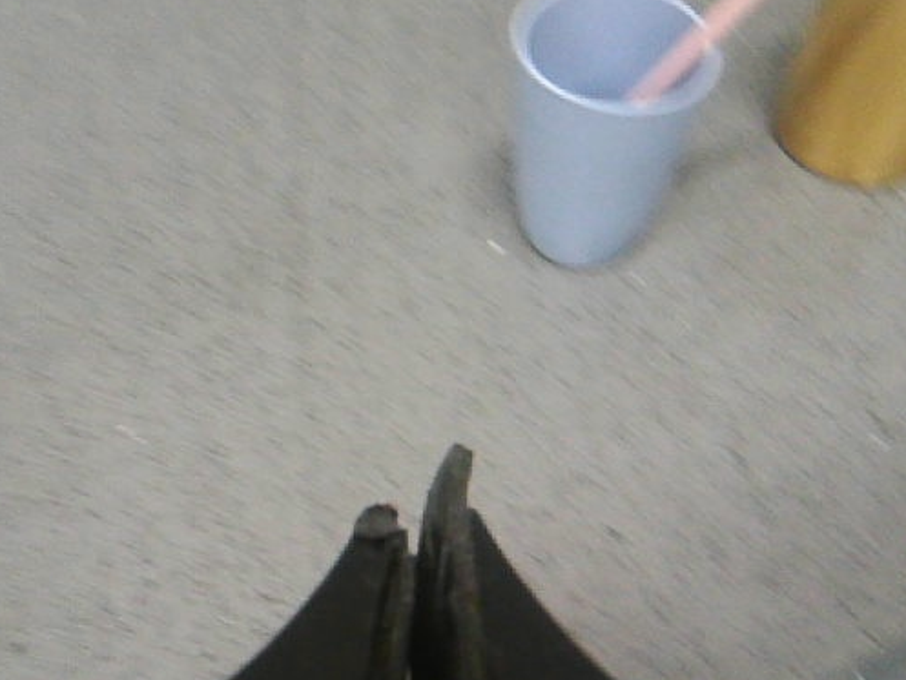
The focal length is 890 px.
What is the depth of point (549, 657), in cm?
8.2
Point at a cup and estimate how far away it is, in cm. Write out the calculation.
Location: (597, 154)
Endpoints: (512, 123), (691, 117)
Span in pixels = sqrt((691 - 512)^2 + (123 - 117)^2) = 179 px
Physical span ≈ 7.2 cm
Distance from the camera = focal length * physical span / span in pixels = 890 * 7.2 / 179 = 35.8 cm
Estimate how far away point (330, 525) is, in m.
0.352
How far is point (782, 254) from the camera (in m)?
0.433
